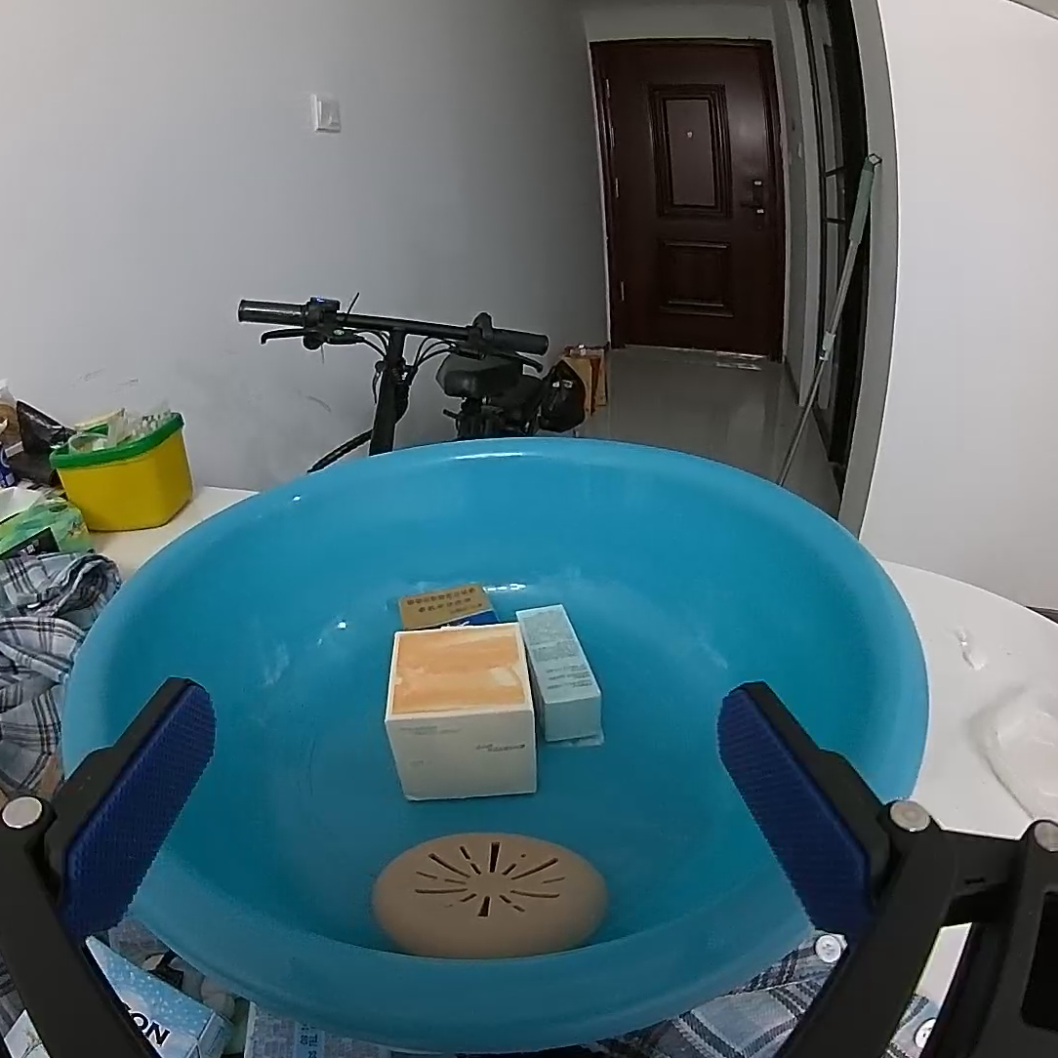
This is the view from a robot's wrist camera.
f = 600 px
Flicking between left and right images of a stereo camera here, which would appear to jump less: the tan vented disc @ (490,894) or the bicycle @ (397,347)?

The bicycle.

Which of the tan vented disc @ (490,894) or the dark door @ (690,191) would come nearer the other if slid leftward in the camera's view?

The dark door.

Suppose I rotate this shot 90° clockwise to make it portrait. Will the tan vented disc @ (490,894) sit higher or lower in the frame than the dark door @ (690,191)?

Higher.

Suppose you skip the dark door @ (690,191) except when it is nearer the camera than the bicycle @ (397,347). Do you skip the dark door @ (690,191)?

Yes.

